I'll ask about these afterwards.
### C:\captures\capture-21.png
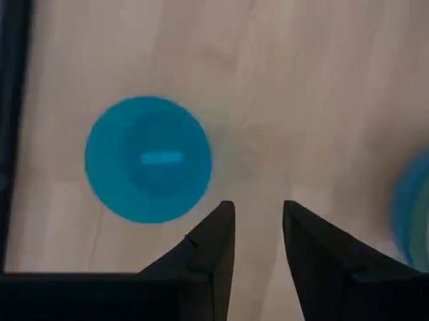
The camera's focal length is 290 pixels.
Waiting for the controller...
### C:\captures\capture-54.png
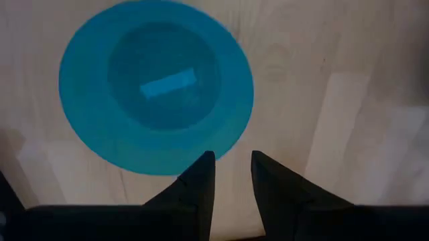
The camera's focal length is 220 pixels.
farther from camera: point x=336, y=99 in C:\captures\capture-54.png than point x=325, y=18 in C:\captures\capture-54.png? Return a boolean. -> True
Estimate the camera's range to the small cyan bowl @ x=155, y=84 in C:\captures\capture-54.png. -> Its depth is about 17.5 cm.
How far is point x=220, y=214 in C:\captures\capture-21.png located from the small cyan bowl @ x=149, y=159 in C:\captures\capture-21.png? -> The distance is about 23.7 cm.
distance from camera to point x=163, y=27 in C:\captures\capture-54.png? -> About 15.4 cm.
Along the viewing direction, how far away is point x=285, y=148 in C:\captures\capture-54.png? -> It's about 22.8 cm away.
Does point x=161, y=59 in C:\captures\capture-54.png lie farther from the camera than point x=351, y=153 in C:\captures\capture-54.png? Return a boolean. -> False
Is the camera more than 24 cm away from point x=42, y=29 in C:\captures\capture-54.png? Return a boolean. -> False
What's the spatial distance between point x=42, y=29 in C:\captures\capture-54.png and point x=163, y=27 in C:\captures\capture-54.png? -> Around 8.2 cm, point to point.
